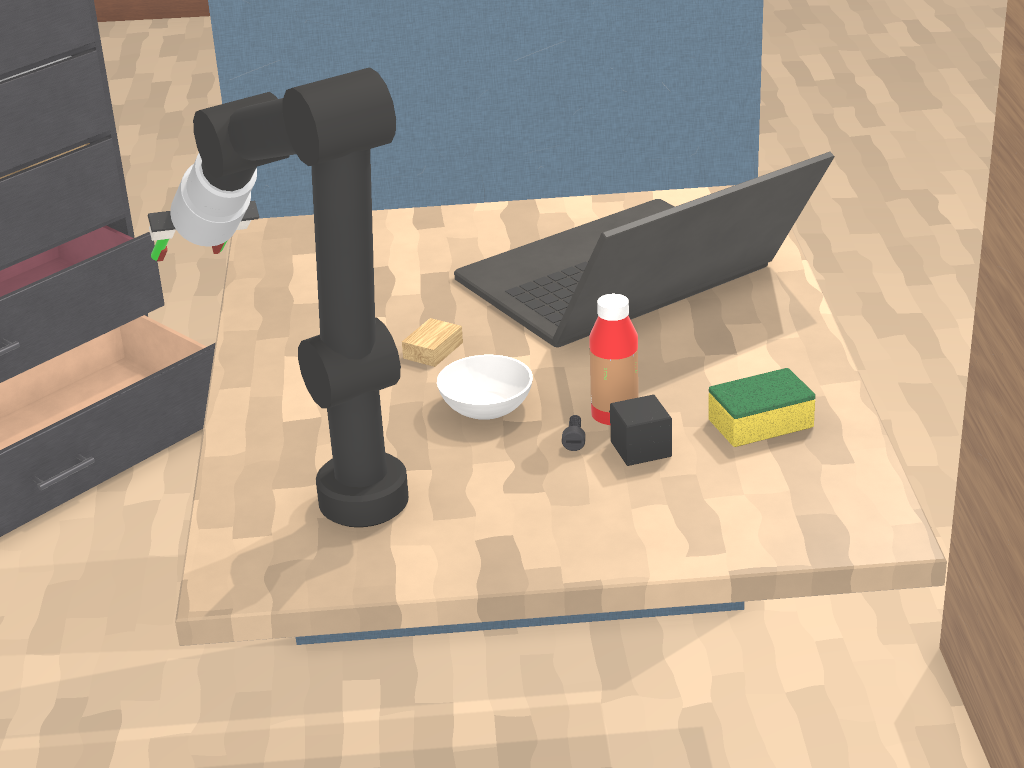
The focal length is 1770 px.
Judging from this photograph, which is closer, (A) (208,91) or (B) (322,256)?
(B) (322,256)

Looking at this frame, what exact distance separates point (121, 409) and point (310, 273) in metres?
1.112

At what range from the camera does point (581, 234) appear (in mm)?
2081

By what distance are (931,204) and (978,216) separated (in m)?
0.111

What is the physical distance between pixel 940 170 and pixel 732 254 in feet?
7.430

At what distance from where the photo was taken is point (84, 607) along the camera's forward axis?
2808 mm

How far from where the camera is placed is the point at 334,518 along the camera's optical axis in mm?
1619

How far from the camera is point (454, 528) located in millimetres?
1612

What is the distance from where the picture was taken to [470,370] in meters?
1.808

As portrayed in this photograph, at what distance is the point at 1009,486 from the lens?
88.44 inches

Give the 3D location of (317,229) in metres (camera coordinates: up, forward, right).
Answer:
(0.128, 1.474, -0.162)

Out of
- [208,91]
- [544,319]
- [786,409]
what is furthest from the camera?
[208,91]

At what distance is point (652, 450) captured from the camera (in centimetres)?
168.4

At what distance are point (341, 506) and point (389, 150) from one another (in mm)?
803

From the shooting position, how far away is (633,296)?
1.880 metres

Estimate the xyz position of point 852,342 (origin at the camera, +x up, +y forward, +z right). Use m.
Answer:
(0.080, 3.407, 0.654)

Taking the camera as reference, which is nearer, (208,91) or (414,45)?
(414,45)
